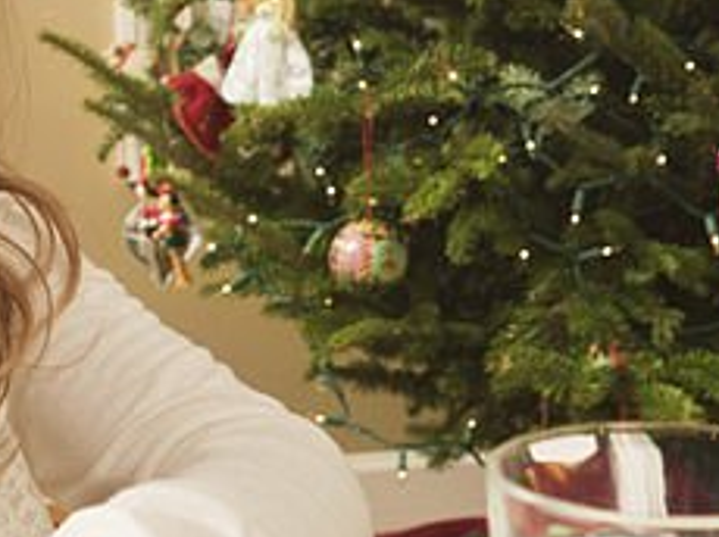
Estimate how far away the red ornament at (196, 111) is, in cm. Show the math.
Edges: (180, 70), (219, 150)
Real span: about 7.7 cm
Apparent span = sqrt((219 - 180)^2 + (150 - 70)^2) = 89 px
Focal length: about 2090 px
Distance = focal length * real span / apparent span = 2090 * 7.7 / 89 = 180.8 cm
